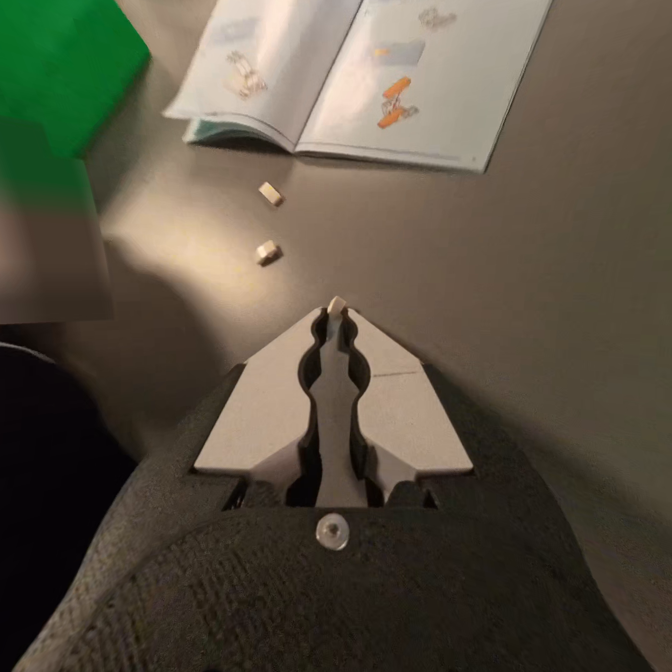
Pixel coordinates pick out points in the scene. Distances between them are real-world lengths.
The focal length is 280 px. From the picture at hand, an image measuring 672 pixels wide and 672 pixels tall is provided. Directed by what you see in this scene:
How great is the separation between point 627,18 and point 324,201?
0.580ft

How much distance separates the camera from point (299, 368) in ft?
0.308

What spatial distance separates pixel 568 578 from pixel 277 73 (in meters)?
0.275

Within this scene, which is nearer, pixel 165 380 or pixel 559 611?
pixel 559 611

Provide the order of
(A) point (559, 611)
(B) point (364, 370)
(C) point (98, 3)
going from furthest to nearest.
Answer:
1. (C) point (98, 3)
2. (B) point (364, 370)
3. (A) point (559, 611)

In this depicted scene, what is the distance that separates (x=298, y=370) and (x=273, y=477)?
0.034 metres

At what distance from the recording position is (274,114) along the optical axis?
0.192 meters

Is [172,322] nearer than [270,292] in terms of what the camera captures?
No

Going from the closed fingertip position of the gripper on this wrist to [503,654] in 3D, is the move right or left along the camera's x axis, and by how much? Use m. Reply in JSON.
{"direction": "right", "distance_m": 0.023}

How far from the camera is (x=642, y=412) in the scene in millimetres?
108

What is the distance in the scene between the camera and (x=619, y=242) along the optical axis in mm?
123

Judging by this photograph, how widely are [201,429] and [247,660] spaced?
47 millimetres

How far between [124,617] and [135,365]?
0.682 feet

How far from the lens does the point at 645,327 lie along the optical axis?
114 millimetres

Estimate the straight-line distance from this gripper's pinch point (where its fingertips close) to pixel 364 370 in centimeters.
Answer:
6.4

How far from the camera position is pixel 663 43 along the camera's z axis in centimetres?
13.5

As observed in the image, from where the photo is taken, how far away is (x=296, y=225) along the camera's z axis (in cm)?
18.6

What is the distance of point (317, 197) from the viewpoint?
0.609 ft

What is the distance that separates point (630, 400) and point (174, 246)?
28.5 cm

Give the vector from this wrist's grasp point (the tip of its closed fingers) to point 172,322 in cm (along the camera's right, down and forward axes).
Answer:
(-12.0, 0.3, 5.4)

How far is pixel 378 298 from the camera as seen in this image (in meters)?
0.156

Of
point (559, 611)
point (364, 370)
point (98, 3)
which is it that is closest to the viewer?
point (559, 611)

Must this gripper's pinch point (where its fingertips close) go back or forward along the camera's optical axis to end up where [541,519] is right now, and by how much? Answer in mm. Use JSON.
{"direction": "back", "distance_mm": 98}

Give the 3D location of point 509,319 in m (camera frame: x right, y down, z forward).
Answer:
(0.081, -0.008, 0.132)

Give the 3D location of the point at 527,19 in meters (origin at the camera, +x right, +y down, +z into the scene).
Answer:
(0.109, -0.180, 0.161)

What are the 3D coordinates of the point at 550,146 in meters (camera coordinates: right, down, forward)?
(0.108, -0.096, 0.142)

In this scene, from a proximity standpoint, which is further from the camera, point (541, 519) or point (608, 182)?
point (608, 182)
